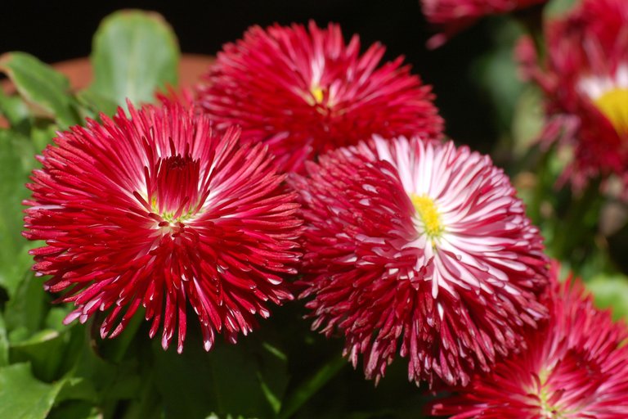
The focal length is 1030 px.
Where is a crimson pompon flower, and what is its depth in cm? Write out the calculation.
Position in the image: (163, 224)
Edges: (29, 185), (296, 261)
Apparent size = √((296 - 29)² + (261 - 185)²) = 278 px
Physical size ≈ 4.5 cm
Depth = focal length × physical size / apparent size = 1030 × 4.5 / 278 = 16.7 cm
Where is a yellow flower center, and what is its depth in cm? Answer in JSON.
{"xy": [428, 214], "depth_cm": 18.1}
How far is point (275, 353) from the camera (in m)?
0.191
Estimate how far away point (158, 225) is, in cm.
16.8
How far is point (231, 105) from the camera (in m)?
0.193
